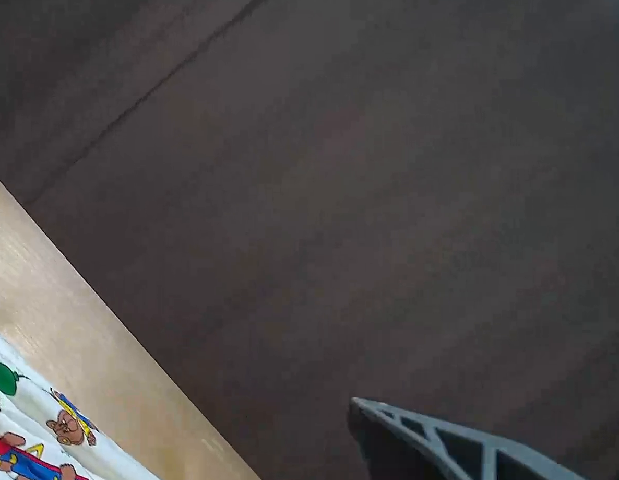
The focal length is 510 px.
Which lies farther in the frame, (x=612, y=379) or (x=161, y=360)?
(x=612, y=379)

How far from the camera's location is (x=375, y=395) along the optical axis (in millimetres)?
1148

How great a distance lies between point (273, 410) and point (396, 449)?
108.7 centimetres

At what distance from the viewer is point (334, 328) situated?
3.623 feet

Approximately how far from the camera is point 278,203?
3.412ft

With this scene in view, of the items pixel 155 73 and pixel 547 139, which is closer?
pixel 155 73

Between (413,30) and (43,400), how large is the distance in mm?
976

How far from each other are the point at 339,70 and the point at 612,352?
2.925 ft

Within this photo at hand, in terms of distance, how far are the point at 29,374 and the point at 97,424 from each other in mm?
89

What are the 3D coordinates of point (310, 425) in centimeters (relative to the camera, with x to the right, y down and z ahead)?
(1.6, 41.7, 114.1)

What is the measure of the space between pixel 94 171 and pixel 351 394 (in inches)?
28.89

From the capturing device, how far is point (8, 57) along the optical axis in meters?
0.902

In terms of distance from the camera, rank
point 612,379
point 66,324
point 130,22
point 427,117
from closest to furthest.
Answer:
point 66,324 → point 130,22 → point 427,117 → point 612,379

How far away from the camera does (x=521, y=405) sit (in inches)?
47.53

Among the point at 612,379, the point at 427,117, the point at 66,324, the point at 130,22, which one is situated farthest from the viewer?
the point at 612,379

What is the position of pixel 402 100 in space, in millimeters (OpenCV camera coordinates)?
(187, -273, 1045)

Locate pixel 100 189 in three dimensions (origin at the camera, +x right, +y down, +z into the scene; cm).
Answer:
(-41.3, -10.9, 98.0)

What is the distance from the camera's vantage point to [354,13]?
100.4cm

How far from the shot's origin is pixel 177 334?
106.2 cm

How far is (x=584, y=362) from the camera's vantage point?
1212mm

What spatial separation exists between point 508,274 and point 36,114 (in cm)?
103.2

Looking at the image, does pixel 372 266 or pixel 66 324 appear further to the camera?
pixel 372 266

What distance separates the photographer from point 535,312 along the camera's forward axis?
1168mm
